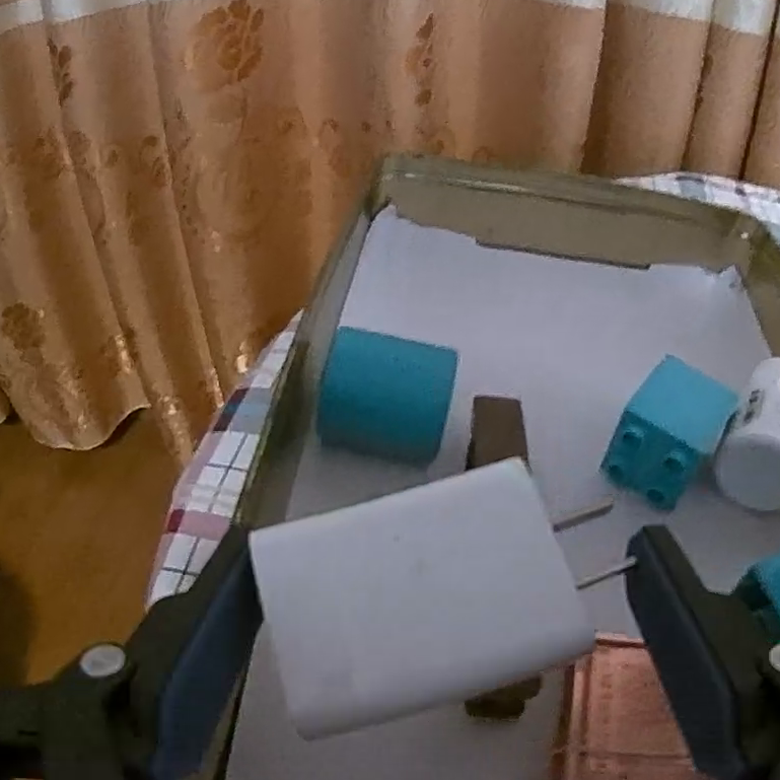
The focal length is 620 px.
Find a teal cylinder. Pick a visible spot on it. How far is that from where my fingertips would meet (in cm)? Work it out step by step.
Where the fingertips would meet: pixel (446, 537), depth ~ 13.1 cm
Teal cylinder: pixel (388, 394), depth ~ 18.1 cm
Ahead = object depth - fingertip depth = 18.1 - 13.1 = 5.0 cm
Right of the fingertips ~ -1.7 cm
Down from the fingertips ~ -3.0 cm
Distance = sqrt(ahead**2 + right**2 + down**2) = sqrt(5.0**2 + (-1.7)**2 + (-3.0)**2) = 6.1 cm
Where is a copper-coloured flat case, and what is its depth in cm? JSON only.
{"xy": [633, 769], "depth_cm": 12.0}
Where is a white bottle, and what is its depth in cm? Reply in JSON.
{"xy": [764, 443], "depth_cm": 18.3}
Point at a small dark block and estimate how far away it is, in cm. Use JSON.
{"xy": [500, 434], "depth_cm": 18.9}
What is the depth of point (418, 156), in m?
0.28
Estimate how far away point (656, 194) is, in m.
0.29
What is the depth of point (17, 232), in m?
0.64
